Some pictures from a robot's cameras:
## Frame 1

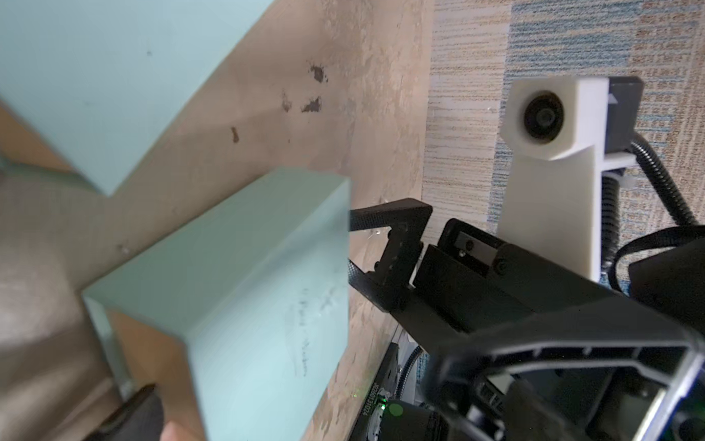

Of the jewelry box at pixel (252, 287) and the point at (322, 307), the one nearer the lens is the jewelry box at pixel (252, 287).
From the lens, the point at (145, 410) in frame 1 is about 7.8 cm away.
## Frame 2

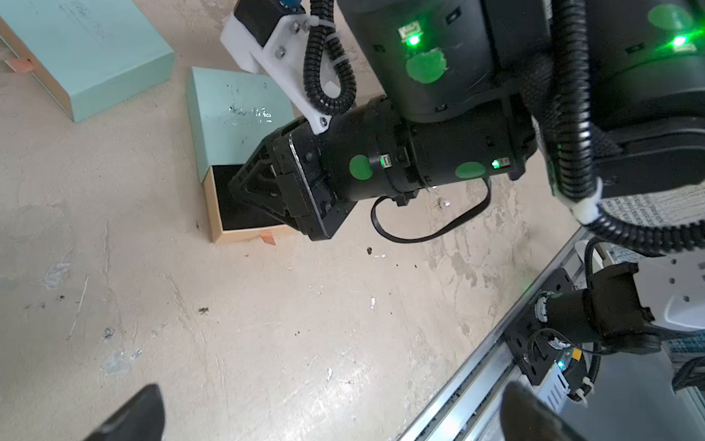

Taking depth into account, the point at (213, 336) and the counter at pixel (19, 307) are 11.9 cm apart.
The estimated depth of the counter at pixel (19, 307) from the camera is 20.3 cm.
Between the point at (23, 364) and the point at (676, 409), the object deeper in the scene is the point at (676, 409).
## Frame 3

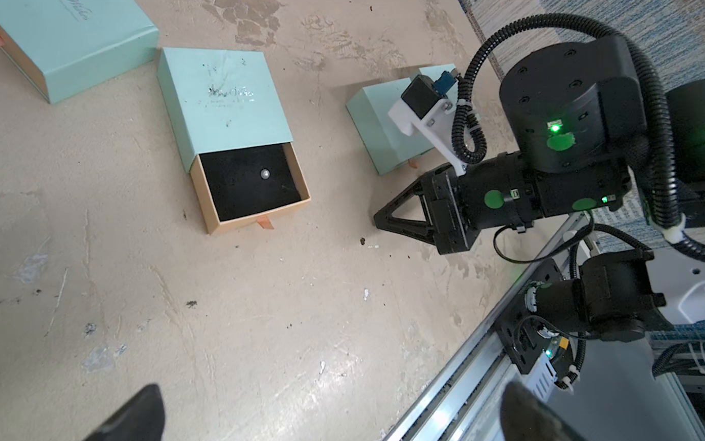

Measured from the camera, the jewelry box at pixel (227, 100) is 26.9 cm away.
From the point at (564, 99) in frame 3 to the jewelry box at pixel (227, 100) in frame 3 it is 23.8 cm.
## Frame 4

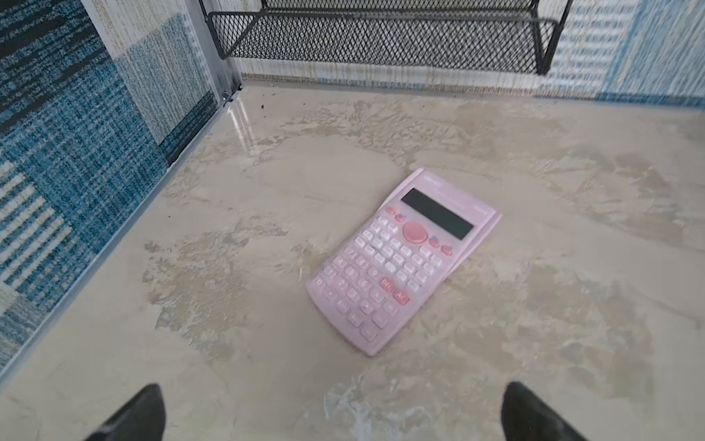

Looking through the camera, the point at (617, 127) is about 36.7 cm away.
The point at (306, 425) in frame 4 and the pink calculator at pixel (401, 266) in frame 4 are 11.7 cm apart.
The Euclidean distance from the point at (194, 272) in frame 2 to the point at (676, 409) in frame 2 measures 78.6 cm.
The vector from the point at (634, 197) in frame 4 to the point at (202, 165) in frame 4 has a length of 41.8 cm.
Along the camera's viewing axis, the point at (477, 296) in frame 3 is 44.4 cm out.
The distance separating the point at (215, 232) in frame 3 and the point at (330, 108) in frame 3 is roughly 19.4 cm.
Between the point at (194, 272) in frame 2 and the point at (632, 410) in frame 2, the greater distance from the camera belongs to the point at (632, 410) in frame 2.
